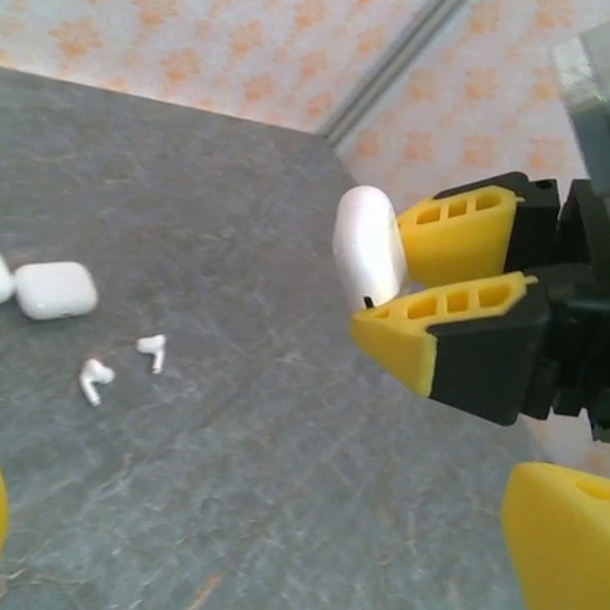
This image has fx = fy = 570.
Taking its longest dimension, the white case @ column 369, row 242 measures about 4.6 cm.
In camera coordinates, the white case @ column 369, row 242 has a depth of 21.0 cm.
